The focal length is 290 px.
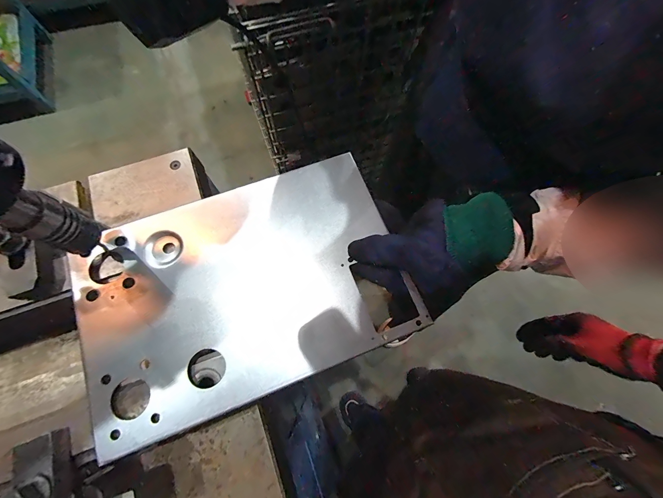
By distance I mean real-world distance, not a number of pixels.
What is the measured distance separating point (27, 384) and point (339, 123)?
0.72 metres

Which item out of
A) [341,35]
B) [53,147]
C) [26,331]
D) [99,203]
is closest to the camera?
[26,331]

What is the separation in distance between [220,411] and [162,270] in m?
0.14

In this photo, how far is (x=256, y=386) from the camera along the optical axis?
25.5cm

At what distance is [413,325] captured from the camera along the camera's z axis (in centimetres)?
27.4

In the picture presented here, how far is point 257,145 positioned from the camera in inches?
53.61

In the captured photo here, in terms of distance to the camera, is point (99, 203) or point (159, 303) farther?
point (99, 203)

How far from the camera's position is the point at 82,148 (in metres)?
1.31

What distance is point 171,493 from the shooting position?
0.990ft

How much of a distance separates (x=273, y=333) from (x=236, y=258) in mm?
83

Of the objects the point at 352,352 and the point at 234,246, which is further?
the point at 234,246

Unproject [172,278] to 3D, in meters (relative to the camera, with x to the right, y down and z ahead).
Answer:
(-0.153, 0.028, 0.285)

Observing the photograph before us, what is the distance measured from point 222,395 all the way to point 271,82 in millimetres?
541

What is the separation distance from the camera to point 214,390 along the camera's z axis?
0.838ft

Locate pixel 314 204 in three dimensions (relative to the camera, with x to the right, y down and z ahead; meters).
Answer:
(-0.018, -0.047, 0.315)

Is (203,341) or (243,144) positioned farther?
(243,144)

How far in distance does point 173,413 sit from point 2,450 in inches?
5.37

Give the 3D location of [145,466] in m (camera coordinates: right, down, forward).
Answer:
(-0.194, 0.227, 0.307)

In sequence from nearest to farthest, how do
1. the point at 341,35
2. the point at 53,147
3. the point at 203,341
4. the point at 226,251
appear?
the point at 203,341
the point at 226,251
the point at 341,35
the point at 53,147

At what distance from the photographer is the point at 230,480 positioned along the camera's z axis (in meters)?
0.31

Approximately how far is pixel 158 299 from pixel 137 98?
1664 millimetres

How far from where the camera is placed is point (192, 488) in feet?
0.99

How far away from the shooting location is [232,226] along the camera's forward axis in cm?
30.3
